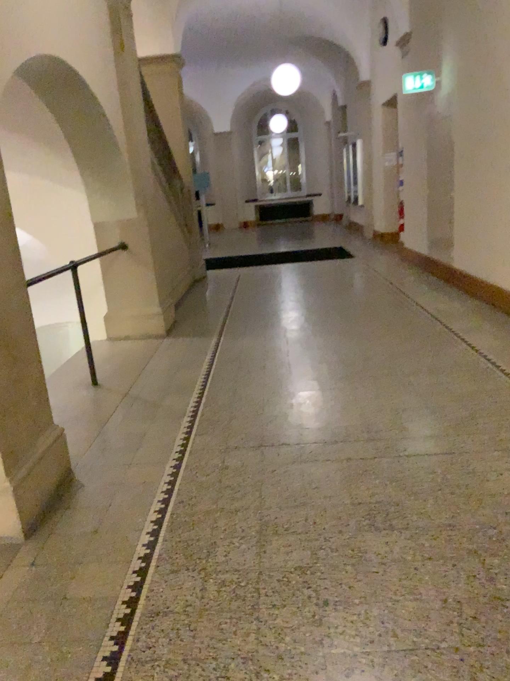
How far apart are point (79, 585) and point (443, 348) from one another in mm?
3212

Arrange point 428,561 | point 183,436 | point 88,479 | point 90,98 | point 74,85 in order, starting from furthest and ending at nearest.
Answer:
point 90,98, point 74,85, point 183,436, point 88,479, point 428,561

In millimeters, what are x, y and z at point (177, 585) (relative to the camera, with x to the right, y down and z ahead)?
(-270, 897, 2004)

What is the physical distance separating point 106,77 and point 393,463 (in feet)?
12.4

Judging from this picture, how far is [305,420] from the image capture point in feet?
10.8

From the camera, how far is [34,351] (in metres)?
2.60

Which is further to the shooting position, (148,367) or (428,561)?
(148,367)

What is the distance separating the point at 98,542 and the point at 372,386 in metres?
2.08

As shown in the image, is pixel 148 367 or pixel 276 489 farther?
pixel 148 367

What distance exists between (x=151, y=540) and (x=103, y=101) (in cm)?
369

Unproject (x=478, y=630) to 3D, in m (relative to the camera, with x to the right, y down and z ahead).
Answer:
(0.68, 0.90, 1.71)

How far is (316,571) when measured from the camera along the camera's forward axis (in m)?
2.02

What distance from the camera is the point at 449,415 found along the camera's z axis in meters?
3.19

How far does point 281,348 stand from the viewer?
4.66 meters

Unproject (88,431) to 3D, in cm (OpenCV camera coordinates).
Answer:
(-99, 58, 334)

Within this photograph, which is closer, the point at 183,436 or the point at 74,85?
the point at 183,436

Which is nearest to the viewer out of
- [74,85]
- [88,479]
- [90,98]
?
[88,479]

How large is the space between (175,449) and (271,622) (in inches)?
54.5

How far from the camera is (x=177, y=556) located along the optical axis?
2162 millimetres

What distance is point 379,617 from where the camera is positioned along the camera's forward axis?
1788 mm

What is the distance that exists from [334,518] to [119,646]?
3.17 feet

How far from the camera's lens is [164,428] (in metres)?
3.36

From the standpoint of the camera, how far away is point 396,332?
485 cm
